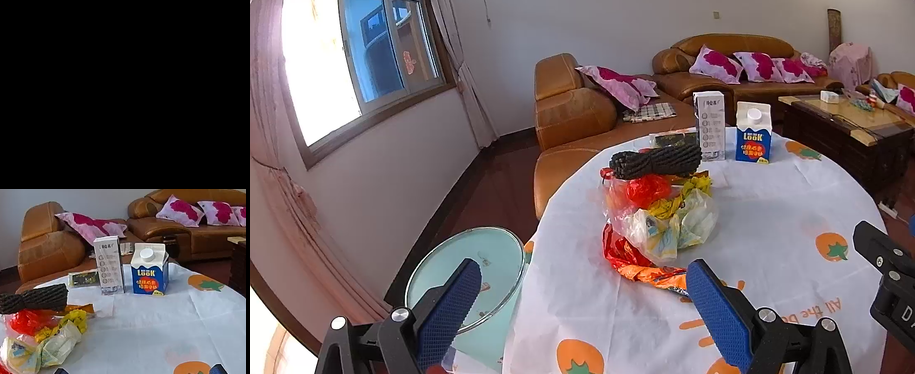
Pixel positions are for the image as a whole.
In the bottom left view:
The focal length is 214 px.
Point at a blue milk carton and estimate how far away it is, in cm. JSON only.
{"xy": [149, 270], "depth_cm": 45.4}
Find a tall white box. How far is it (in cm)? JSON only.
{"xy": [110, 266], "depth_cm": 46.5}
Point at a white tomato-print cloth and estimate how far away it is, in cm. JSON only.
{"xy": [147, 335], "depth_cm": 36.2}
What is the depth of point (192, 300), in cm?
43.9
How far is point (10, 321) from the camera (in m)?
0.316
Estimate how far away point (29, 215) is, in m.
1.482
